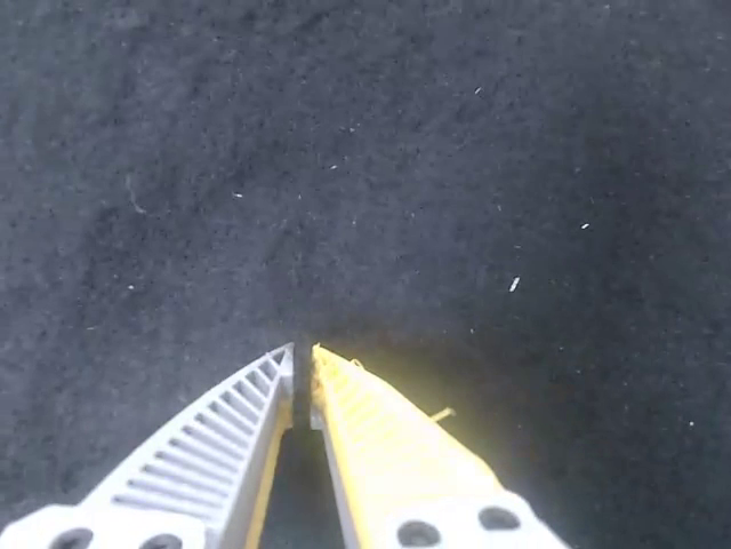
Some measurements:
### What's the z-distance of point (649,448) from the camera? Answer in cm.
Roughly 14.2 centimeters

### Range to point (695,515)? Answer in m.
Roughly 0.141 meters

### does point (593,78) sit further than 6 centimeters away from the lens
Yes

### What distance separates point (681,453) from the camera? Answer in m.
Roughly 0.142 meters

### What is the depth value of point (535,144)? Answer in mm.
Roughly 147 millimeters

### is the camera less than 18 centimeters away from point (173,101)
Yes

